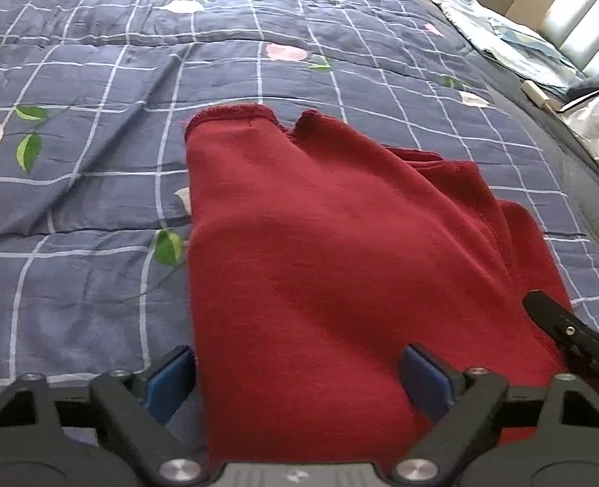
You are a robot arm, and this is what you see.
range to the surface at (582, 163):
59.6 centimetres
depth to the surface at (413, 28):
54.2 centimetres
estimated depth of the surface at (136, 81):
28.1 centimetres
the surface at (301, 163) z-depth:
20.1 centimetres
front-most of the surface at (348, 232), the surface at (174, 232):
the surface at (348, 232)
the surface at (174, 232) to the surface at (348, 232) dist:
9.9 centimetres
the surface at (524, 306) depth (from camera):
20.5 centimetres
